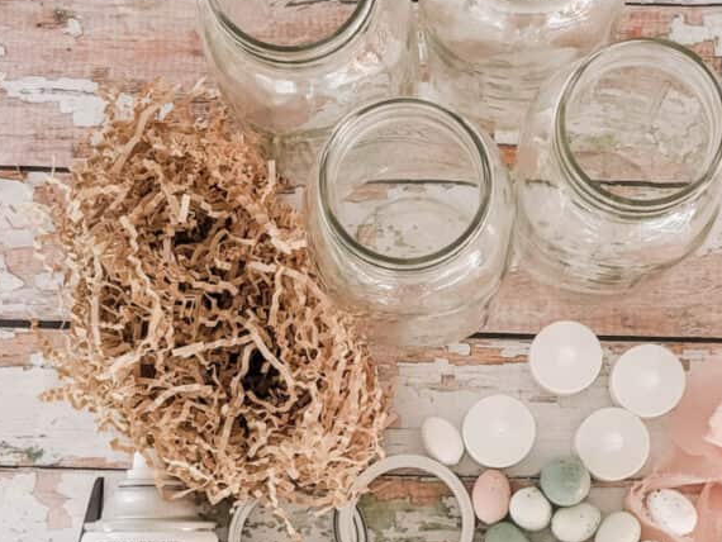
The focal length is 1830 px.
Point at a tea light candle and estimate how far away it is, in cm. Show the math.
Position in the image: (647, 380)
Opposite edges: (608, 378), (684, 381)
Size in pixels = sqrt((684 - 608)^2 + (381 - 378)^2) = 76 px
Real size: about 3.9 cm
Depth = focal length * real size / size in pixels = 1830 * 3.9 / 76 = 93.9 cm
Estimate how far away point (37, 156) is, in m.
0.955
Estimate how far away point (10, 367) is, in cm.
95.1
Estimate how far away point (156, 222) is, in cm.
83.6
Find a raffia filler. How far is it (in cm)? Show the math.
Position in the image: (207, 313)
Opposite edges: (109, 107), (304, 504)
Size in pixels = sqrt((304 - 109)^2 + (504 - 107)^2) = 442 px
Real size: about 20.2 cm
Depth = focal length * real size / size in pixels = 1830 * 20.2 / 442 = 83.6 cm
